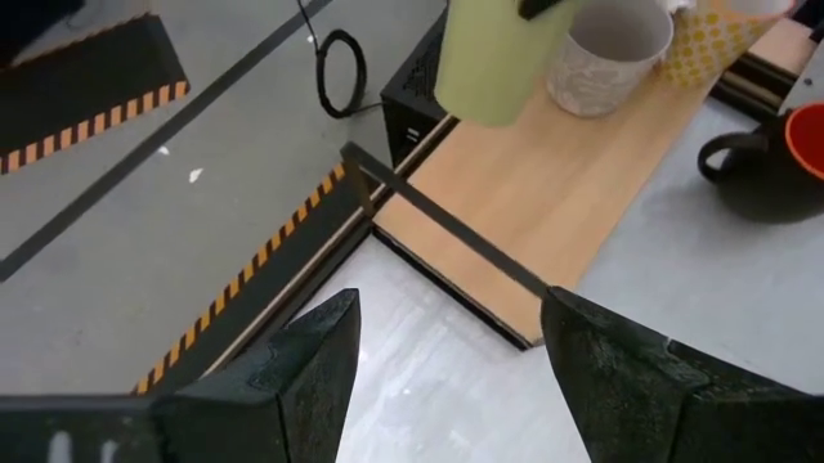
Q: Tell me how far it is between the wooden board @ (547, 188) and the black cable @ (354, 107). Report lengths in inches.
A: 46.6
